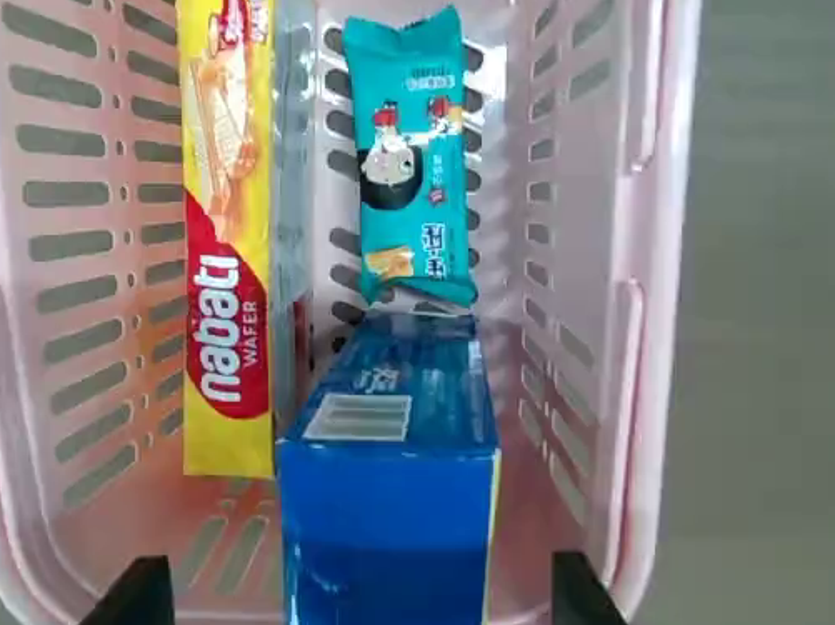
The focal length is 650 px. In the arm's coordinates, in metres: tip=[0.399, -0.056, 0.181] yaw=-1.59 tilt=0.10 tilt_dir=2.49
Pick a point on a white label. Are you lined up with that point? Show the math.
White label: pixel (359, 417)
Going straight down, the gripper lands at: (370, 551)
Gap right in the image: about -0.005 m
Gap up in the image: about 0.027 m
Image right, in the arm's axes = (cos(yaw), sin(yaw)) = (cos(-1.59), sin(-1.59)) = (-0.019, -1.000)
Image up, in the arm's axes = (-sin(yaw), cos(yaw)) = (1.000, -0.019)
Move = gap right * image right + gap up * image up = -0.005 * (-0.019, -1.000) + 0.027 * (1.000, -0.019) = (0.027, 0.004) m
Target = tip + move = (0.399, -0.056) + (0.027, 0.004) = (0.426, -0.052) m
Distance to move = sqrt(0.027^2 + 0.004^2) = 0.027 m
Lined up (within 0.02 m)? 0.027 >= 0.02, so no
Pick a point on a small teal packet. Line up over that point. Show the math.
Small teal packet: pixel (412, 160)
Going straight down, the gripper lands at: (370, 551)
Gap right in the image: about 0.003 m
Gap up in the image: about 0.101 m
Image right, in the arm's axes = (cos(yaw), sin(yaw)) = (cos(-1.59), sin(-1.59)) = (-0.019, -1.000)
Image up, in the arm's axes = (-sin(yaw), cos(yaw)) = (1.000, -0.019)
Move = gap right * image right + gap up * image up = 0.003 * (-0.019, -1.000) + 0.101 * (1.000, -0.019) = (0.101, -0.005) m
Target = tip + move = (0.399, -0.056) + (0.101, -0.005) = (0.500, -0.061) m
Distance to move = sqrt(0.101^2 + (-0.005)^2) = 0.101 m
Lined up before the move (within 0.02 m)? 0.101 >= 0.02, so no
